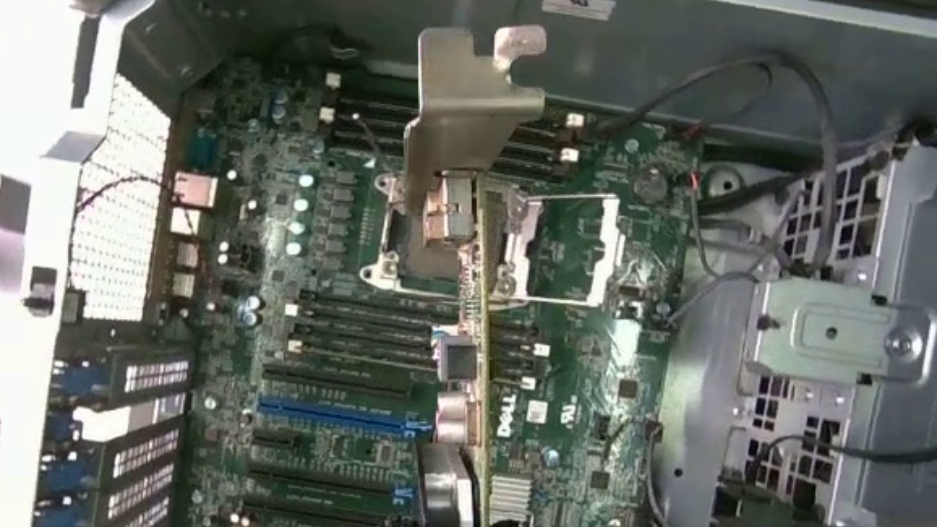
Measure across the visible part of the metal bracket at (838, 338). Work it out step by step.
Real size ≈ 4.9 cm
Endpoints: (833, 382), (846, 285)
Size in pixels = √((846 − 833)² + (382 − 285)²) = 98 px
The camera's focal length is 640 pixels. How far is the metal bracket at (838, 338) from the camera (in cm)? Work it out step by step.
Depth = focal length × real size / size in pixels = 640 × 4.9 / 98 = 32.0 cm
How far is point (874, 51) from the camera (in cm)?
27.8
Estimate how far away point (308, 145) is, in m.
0.389
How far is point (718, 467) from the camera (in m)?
0.412
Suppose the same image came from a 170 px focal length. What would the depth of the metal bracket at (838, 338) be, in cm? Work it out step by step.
Depth = focal length × real size / size in pixels = 170 × 4.9 / 98 = 8.5 cm
